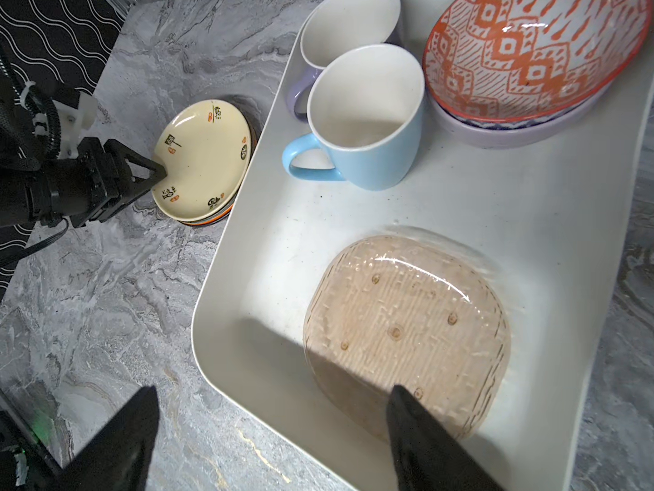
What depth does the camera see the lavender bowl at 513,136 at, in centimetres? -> 23.4 centimetres
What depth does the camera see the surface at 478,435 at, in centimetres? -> 25.6 centimetres
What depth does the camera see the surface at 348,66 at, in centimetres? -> 24.2 centimetres
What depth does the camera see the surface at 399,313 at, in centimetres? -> 28.7 centimetres
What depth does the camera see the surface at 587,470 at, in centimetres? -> 24.2 centimetres
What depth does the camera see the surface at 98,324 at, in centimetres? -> 38.4 centimetres
